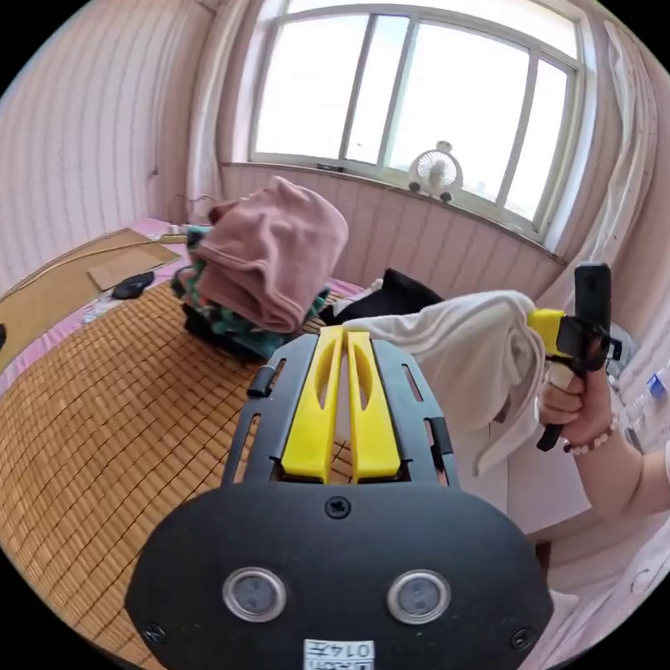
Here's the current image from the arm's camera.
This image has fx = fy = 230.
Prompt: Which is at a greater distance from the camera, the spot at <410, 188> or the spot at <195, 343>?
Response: the spot at <410, 188>

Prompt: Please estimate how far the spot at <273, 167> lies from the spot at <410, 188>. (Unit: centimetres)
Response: approx. 96.8 centimetres

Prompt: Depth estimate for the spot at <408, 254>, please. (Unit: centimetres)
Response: approx. 134.7 centimetres

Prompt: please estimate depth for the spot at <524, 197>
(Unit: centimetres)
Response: approx. 101.8 centimetres

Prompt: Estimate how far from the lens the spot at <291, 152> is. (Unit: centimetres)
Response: approx. 140.0 centimetres

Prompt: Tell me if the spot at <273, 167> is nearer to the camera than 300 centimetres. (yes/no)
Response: yes

